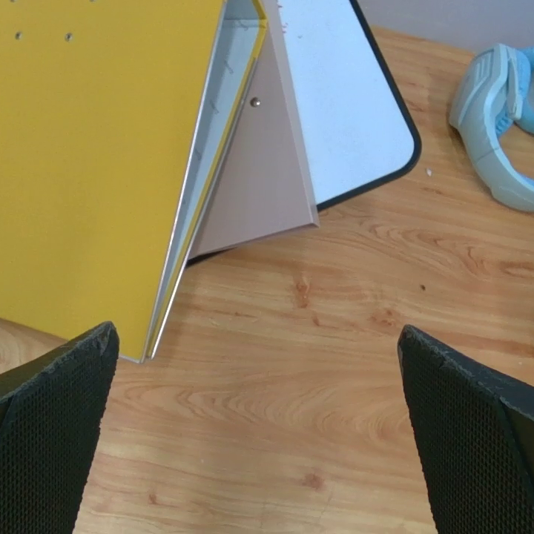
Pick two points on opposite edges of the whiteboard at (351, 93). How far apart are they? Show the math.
Real span: about 7.5 cm
Endpoints: (297, 105), (390, 85)
Span in pixels = sqrt((390 - 297)^2 + (105 - 85)^2) = 95 px
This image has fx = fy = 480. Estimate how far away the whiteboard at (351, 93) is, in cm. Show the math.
Depth = focal length * real span / span in pixels = 480 * 7.5 / 95 = 37.9 cm
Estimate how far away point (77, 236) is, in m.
0.349
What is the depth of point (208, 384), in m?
0.420
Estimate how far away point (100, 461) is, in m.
0.378
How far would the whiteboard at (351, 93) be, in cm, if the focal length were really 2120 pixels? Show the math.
Depth = focal length * real span / span in pixels = 2120 * 7.5 / 95 = 167.4 cm
